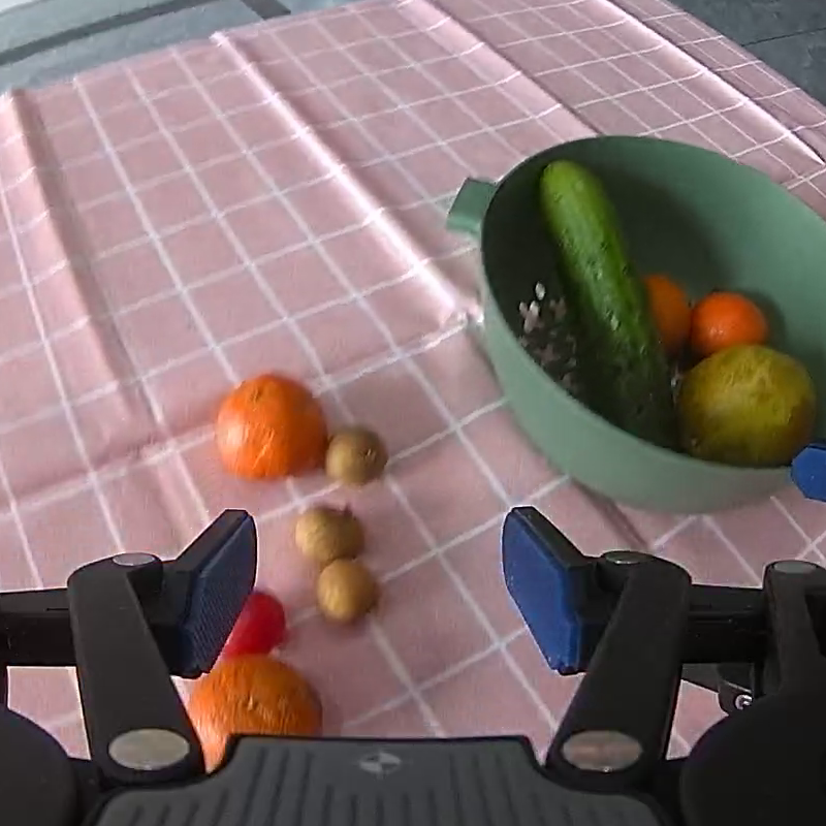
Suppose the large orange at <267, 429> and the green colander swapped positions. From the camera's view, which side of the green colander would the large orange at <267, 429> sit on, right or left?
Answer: right
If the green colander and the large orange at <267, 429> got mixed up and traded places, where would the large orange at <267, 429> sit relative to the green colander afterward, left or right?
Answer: right
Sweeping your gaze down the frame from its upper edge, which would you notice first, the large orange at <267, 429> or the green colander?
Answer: the green colander
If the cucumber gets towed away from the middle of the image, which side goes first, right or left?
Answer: right
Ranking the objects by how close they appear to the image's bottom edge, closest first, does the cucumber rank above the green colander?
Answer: yes
